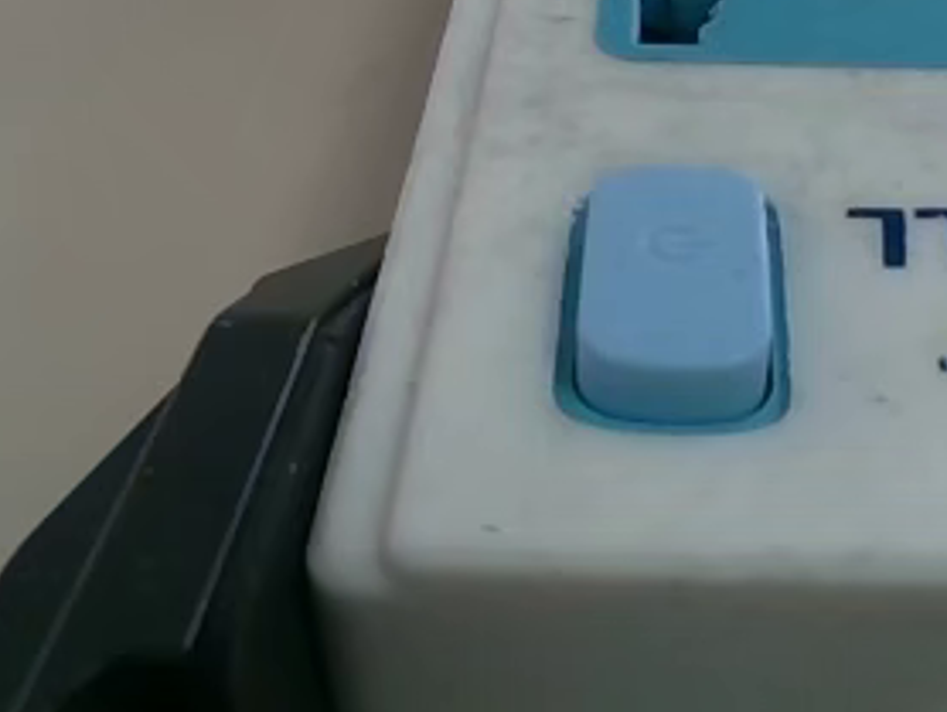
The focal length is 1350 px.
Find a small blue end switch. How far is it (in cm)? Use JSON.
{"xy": [676, 308], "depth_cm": 7.3}
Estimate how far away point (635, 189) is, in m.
0.081
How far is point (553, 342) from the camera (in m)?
0.075
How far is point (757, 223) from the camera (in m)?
0.079
